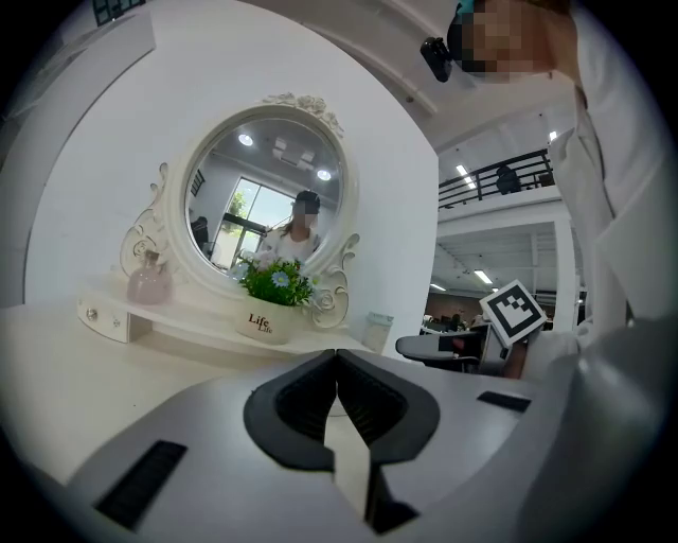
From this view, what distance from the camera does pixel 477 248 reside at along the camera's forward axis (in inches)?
114.66

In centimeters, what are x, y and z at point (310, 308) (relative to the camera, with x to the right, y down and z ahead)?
(-7.0, 10.0, 43.5)

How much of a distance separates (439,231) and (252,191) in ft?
10.332

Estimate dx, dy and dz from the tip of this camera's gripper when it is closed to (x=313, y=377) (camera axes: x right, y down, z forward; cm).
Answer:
(-2.1, 0.4, -3.2)

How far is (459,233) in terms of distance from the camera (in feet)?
7.465

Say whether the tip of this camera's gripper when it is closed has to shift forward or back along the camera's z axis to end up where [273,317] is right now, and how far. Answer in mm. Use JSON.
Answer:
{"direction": "forward", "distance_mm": 177}

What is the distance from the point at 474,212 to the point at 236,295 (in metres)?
3.126

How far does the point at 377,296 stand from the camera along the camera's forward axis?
1.884 feet

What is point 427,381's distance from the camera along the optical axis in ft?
0.199

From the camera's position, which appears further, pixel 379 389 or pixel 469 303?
pixel 469 303

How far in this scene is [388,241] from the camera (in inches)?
23.42

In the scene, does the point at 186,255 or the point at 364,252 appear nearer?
the point at 186,255

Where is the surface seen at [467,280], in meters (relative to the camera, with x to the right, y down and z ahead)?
(4.369, 0.277, 4.447)

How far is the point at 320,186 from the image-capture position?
48.0cm

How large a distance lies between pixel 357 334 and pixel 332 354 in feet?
1.544

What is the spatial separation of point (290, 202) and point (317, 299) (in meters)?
0.297

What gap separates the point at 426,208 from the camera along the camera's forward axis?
73.7 cm

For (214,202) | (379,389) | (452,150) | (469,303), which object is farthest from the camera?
(469,303)

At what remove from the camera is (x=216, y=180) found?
1.132 ft

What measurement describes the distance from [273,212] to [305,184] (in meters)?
0.141

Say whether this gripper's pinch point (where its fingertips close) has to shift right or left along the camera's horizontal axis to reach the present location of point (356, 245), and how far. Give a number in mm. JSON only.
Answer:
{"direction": "right", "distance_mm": 59}

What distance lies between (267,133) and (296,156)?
0.421 ft

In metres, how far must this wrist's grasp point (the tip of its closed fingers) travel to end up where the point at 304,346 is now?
0.254

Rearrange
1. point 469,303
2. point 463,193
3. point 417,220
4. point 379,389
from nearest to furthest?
point 379,389, point 417,220, point 463,193, point 469,303

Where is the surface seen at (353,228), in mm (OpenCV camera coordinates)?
(53, -135, 484)

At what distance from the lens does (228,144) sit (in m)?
0.347

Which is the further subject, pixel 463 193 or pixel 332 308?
pixel 463 193
